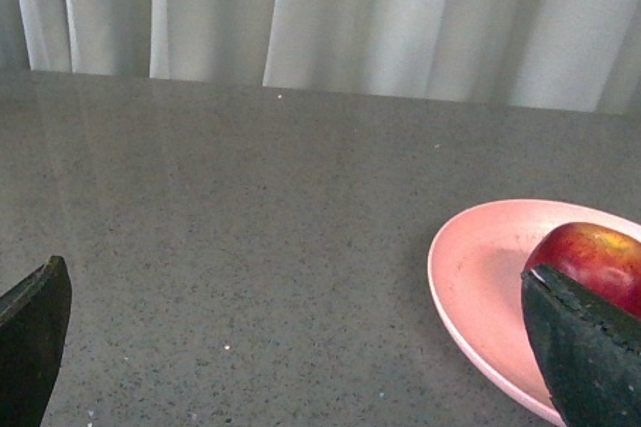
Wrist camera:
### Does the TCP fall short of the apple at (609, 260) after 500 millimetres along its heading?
no

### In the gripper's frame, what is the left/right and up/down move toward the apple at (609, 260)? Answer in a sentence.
Shift 228 millimetres to the right and 164 millimetres down.

